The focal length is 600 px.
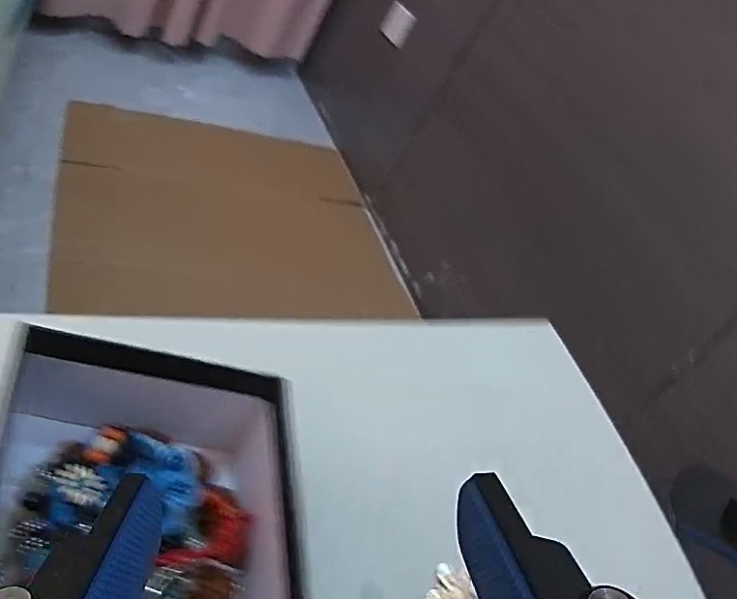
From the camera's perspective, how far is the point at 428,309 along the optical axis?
3.767ft

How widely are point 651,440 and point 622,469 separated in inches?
15.89

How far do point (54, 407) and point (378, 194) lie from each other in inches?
45.39

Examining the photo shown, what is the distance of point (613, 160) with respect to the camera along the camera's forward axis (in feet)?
2.68

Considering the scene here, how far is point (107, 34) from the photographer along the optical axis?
143.5 cm

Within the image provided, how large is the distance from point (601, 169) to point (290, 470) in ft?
2.57

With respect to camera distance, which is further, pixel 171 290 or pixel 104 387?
pixel 171 290

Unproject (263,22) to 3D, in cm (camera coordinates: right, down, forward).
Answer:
(-27.6, -77.7, 152.3)

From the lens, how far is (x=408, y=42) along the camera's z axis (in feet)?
4.16

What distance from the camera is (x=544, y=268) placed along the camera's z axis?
922mm

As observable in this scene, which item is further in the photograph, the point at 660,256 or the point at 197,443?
the point at 660,256

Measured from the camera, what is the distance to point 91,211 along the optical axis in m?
0.95

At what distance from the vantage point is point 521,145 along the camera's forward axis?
3.204 ft

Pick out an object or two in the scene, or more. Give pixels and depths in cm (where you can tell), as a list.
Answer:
- flat cardboard sheet (195, 227): 104.6 cm
- dark wall (689, 92): 70.9 cm
- black open box (278, 479): 20.6 cm
- blue beaded bracelet (166, 464)
- white table (398, 392): 34.2 cm

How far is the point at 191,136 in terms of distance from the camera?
1249 mm

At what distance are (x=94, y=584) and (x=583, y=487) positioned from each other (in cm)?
34.6

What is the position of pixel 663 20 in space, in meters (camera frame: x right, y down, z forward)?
(0.445, -0.411, 0.736)

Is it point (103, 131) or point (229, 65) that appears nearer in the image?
point (103, 131)
